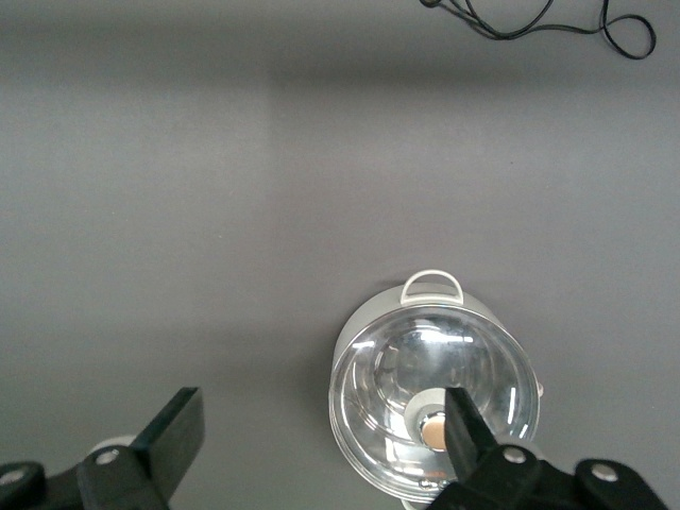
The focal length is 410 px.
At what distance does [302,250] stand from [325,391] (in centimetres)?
21.4

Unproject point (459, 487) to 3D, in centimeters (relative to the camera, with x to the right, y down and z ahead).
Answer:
(2.5, 4.9, 8.6)

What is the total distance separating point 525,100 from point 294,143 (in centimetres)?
32.0

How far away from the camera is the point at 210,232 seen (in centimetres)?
59.5

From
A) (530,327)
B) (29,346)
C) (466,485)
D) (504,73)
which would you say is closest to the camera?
(466,485)

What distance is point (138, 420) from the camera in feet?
2.079

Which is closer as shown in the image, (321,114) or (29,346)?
(321,114)

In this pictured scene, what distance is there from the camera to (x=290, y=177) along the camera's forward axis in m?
0.581

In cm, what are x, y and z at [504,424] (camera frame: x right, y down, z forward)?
(20.3, 21.2, 51.5)

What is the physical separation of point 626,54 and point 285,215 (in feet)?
1.660

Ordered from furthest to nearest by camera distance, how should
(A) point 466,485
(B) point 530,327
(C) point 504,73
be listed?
(B) point 530,327 > (C) point 504,73 > (A) point 466,485

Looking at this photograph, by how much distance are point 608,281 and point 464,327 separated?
0.236m

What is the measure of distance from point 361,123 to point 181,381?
0.467 m

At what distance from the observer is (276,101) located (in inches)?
22.46

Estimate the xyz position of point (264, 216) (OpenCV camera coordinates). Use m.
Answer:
(-0.113, -0.058, 0.589)

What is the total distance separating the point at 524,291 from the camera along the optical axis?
1.910 ft

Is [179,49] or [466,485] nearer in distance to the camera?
[466,485]

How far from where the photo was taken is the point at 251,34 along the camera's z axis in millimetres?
562

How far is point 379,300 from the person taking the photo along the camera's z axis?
53.5cm

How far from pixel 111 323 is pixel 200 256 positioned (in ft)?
0.578

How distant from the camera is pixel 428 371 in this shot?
58.2 centimetres

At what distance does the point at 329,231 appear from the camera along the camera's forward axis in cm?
58.7

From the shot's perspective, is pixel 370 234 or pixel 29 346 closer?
pixel 370 234
